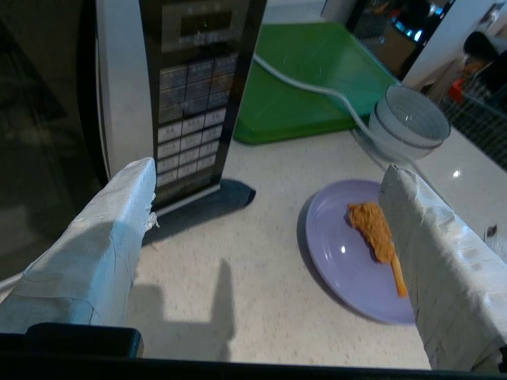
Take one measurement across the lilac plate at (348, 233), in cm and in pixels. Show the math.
Real size ~ 17.4 cm
Opposite edges: (335, 182), (370, 317)
Apparent size = sqrt((370 - 335)**2 + (317 - 182)**2) = 139 px
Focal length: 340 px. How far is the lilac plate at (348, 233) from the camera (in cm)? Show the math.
Distance from the camera = focal length * real size / apparent size = 340 * 17.4 / 139 = 42.6 cm
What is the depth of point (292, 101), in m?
0.561
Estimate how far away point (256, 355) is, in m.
0.328
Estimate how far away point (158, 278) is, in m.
0.355
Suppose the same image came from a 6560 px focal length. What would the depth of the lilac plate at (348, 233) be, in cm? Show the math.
Distance from the camera = focal length * real size / apparent size = 6560 * 17.4 / 139 = 821.2 cm
